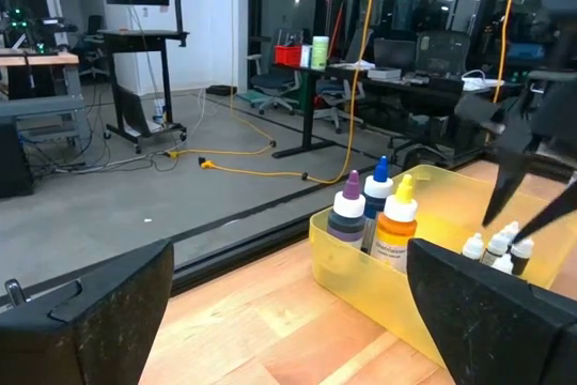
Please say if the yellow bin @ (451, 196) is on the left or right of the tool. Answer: From what I can see, right.
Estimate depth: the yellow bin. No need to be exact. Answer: I'd estimate 46 cm.
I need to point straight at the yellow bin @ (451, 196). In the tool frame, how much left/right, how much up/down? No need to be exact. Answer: It's 25 cm to the right and 10 cm down.
